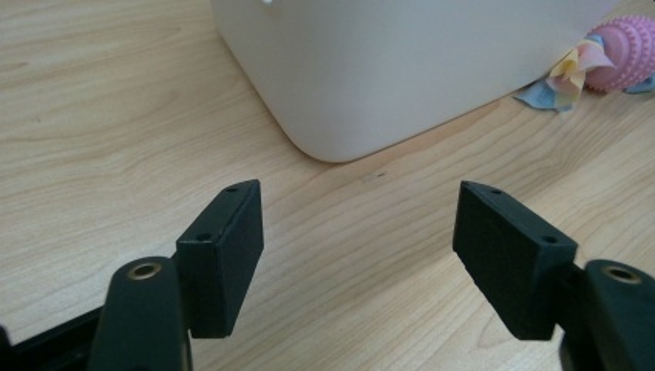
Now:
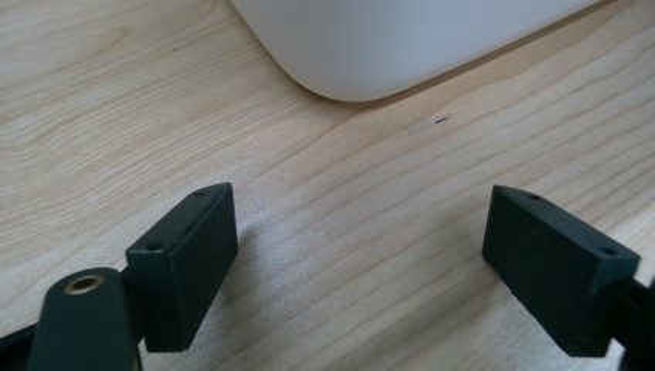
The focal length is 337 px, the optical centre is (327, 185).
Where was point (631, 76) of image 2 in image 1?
[489, 154]
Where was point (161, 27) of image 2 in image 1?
[201, 93]
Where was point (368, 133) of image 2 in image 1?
[338, 180]
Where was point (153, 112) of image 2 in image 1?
[202, 156]
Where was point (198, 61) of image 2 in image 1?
[229, 122]
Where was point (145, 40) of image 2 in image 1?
[191, 103]
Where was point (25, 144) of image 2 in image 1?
[118, 173]
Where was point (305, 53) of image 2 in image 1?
[306, 135]
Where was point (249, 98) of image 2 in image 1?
[264, 151]
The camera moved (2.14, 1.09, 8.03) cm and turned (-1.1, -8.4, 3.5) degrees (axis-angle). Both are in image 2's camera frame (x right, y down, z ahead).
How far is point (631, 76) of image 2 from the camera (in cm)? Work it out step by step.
In image 1: (489, 154)
Lens distortion: small
Corrected for the turn = (489, 154) rotated by (1.1, 8.4, -3.5) degrees = (553, 132)
Disparity in x = 553 - 631 = -78 px
Pixels from centre = 553 - 327 = 226 px
Depth = (focal length × move right - pixels from centre × move ahead) / disparity = (337 × 2.14 - 226 × 8.03) / (-78) = (721.18 - 1814.78) / (-78) = -1093.6 / (-78) = 14.0 cm
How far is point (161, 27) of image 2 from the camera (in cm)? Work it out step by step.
In image 1: (201, 93)
Lens distortion: small
Corrected for the turn = (201, 93) rotated by (1.1, 8.4, -3.5) degrees = (249, 96)
Disparity in x = 249 - 161 = 88 px
Pixels from centre = 249 - 327 = -78 px
Depth = (focal length × move right - pixels from centre × move ahead) / disparity = (337 × 2.14 - (-78) × 8.03) / 88 = (721.18 - (-626.34)) / 88 = 1347.52 / 88 = 15.3 cm
